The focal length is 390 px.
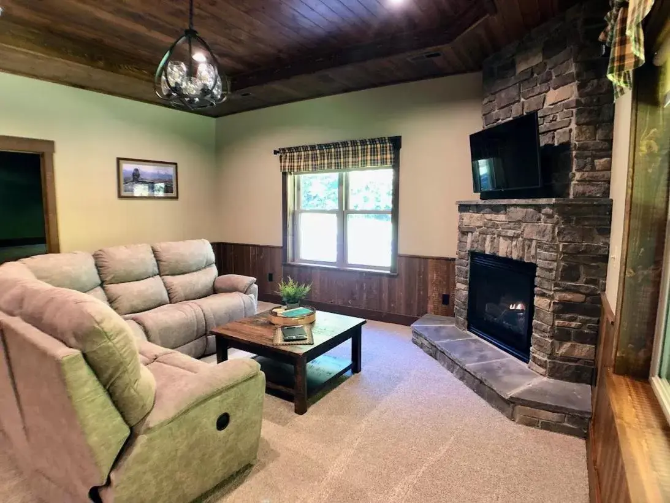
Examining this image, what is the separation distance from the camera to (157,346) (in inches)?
105

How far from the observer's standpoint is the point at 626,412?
139 cm

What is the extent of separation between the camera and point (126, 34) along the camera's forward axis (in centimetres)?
357

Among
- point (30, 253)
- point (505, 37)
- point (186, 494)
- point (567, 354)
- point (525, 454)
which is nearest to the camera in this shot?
point (186, 494)

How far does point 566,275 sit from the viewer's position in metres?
2.76

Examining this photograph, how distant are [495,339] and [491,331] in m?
0.10

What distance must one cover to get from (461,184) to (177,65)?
297cm

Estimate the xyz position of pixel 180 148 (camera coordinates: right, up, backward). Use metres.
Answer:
(-2.26, 1.51, -5.71)

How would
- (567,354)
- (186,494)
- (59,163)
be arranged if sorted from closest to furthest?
(186,494) < (567,354) < (59,163)

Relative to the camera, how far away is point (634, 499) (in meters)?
1.05

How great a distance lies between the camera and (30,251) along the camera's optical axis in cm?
546

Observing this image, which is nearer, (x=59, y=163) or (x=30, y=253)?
(x=59, y=163)

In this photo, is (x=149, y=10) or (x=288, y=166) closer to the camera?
(x=149, y=10)

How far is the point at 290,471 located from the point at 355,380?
3.87ft

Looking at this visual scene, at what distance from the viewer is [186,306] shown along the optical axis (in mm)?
3727

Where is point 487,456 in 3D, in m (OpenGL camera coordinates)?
(0.88, -1.18, -2.26)

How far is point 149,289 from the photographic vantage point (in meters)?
3.72

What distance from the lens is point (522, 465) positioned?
7.13 ft

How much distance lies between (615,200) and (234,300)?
10.9ft

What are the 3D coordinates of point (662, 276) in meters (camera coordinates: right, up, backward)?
(1.26, -0.10, -1.51)

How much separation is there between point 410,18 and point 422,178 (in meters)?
1.67

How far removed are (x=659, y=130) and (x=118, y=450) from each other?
97.0 inches
